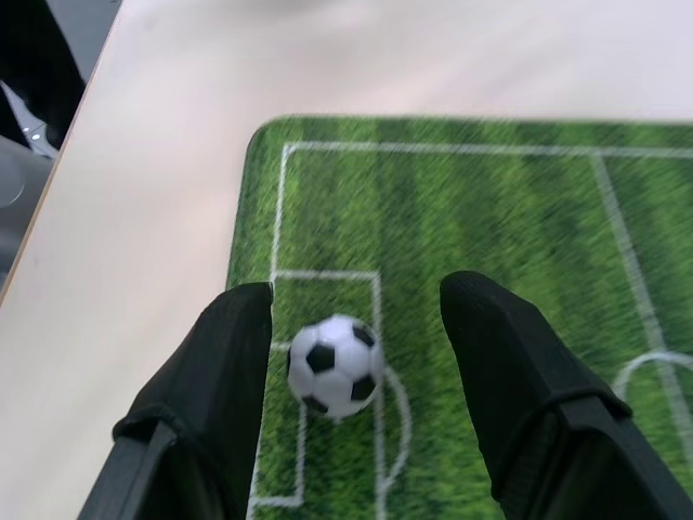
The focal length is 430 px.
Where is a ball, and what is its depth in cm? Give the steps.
Pixel: (336, 365)
Endpoints: (335, 315), (335, 417)
Span in the image = 417 - 315 = 102 px
Real span ~ 2.4 cm
Depth = focal length * real span / span in the image = 430 * 2.4 / 102 = 10.1 cm
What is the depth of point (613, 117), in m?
0.156
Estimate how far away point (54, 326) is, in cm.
12.3
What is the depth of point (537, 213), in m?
0.136
